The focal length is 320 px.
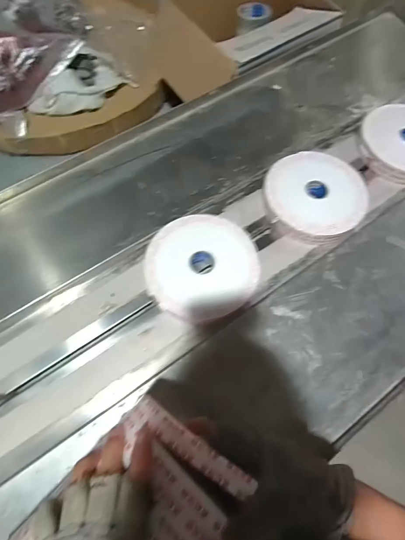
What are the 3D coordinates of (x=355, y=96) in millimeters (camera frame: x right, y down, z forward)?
(328, -373, 686)

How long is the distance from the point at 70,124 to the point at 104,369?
65.5 centimetres

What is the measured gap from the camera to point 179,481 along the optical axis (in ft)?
0.84

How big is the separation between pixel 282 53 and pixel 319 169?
0.970 feet

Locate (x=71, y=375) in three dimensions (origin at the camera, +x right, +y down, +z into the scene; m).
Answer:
(-0.201, 0.162, 0.493)

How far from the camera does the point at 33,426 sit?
46.1 cm

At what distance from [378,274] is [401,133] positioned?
320 mm

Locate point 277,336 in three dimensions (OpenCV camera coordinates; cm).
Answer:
(11.3, 9.9, 48.0)

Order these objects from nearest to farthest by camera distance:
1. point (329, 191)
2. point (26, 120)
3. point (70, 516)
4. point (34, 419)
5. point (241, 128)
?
point (70, 516)
point (34, 419)
point (329, 191)
point (241, 128)
point (26, 120)

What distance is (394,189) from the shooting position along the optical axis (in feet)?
2.02

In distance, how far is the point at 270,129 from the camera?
2.136 feet

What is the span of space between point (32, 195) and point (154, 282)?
0.28m

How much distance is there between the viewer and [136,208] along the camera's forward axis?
558 millimetres

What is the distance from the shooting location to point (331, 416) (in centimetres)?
44.2

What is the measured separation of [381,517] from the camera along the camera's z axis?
27.2 cm

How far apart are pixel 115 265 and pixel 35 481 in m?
0.31

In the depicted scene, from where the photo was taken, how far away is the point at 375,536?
266 mm

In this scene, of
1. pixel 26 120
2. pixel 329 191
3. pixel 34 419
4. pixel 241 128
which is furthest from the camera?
pixel 26 120

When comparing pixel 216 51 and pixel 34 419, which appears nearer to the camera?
pixel 34 419

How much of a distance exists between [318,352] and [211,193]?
326 millimetres

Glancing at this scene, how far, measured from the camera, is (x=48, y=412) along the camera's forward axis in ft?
1.55

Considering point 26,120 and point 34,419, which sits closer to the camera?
point 34,419

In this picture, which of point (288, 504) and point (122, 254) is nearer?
point (288, 504)
